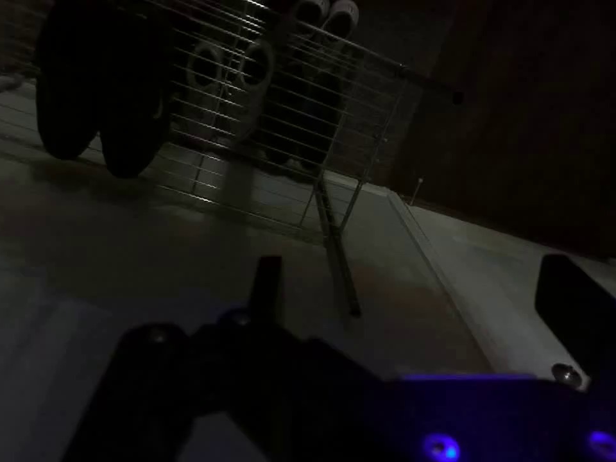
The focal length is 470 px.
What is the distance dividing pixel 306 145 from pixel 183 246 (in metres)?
0.608

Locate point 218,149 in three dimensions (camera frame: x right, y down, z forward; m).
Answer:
(-0.271, -0.247, 1.443)

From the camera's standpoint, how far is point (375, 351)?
0.790 metres

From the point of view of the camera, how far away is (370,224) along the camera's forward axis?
54.01 inches

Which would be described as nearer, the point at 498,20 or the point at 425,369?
the point at 425,369

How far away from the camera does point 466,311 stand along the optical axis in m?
1.039

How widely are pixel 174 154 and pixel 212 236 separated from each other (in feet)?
1.577

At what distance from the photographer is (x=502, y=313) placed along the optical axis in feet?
3.709

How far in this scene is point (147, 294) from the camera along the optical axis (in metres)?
0.744

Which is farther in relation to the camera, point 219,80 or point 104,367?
point 219,80

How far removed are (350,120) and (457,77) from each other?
399 millimetres

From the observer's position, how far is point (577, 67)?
162.9 cm

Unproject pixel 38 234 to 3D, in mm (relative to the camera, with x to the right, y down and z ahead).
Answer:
(-445, 6, 797)

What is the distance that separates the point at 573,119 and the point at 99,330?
1748 mm

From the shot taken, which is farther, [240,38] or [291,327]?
[240,38]

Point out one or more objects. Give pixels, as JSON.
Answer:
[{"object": "wire shoe rack", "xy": [362, 154]}]

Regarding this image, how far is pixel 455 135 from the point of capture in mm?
1699

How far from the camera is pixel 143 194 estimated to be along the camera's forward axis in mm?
1067
